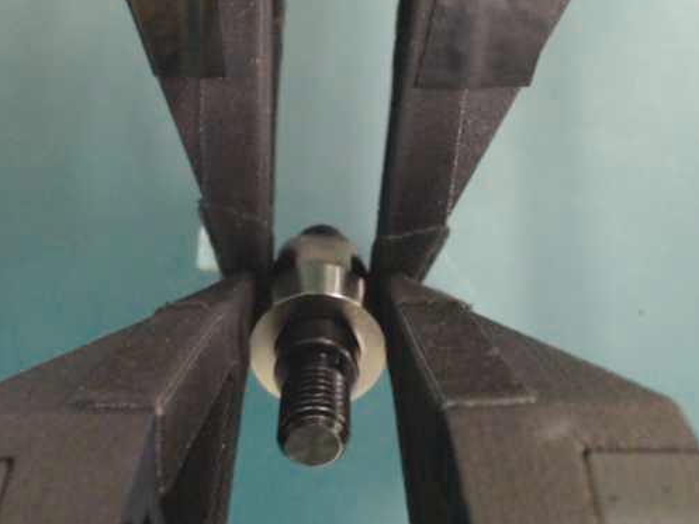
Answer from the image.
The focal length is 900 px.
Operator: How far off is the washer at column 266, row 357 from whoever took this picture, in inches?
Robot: 6.5 in, roughly.
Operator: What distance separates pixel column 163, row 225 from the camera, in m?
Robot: Looks like 0.228 m.
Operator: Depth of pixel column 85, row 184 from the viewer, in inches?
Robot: About 9.0 in from the camera.
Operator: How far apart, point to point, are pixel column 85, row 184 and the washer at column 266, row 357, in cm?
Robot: About 9.2 cm, straight-line.
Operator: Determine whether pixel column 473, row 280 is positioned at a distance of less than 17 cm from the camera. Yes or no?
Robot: no
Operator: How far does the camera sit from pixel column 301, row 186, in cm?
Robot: 23.8 cm from the camera.
